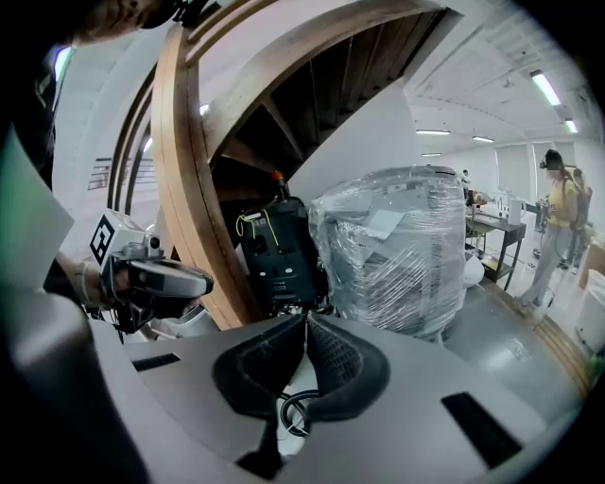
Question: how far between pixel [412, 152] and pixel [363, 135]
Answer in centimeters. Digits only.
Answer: 77

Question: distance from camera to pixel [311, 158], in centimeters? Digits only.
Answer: 162

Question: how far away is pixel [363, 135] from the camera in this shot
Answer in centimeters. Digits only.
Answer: 148

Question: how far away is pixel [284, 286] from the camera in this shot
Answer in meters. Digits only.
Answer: 1.20

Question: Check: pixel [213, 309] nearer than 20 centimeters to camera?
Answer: No.

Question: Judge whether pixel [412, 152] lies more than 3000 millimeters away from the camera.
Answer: No.

